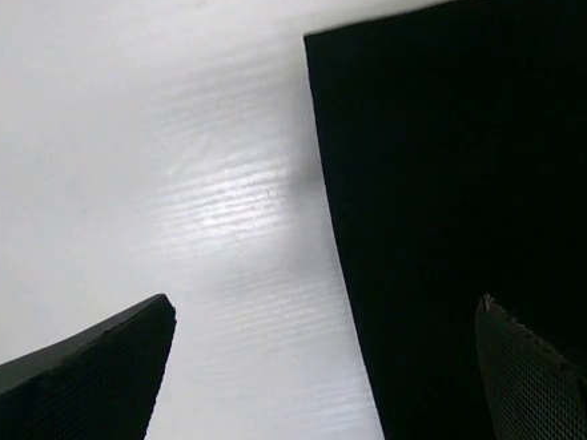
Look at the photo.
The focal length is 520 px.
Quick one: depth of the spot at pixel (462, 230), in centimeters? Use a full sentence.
Measured from the camera, the spot at pixel (462, 230) is 20.9 centimeters away.

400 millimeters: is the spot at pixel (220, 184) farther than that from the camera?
No.

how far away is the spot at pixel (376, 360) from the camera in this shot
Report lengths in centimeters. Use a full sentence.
The spot at pixel (376, 360) has a depth from the camera of 23.2 centimeters.

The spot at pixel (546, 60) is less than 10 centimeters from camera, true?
No.

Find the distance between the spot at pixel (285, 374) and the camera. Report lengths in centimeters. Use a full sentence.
From the viewpoint of this photo, the spot at pixel (285, 374) is 24.4 centimeters away.

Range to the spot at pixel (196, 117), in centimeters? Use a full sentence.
The distance between the lens and the spot at pixel (196, 117) is 22.1 centimeters.

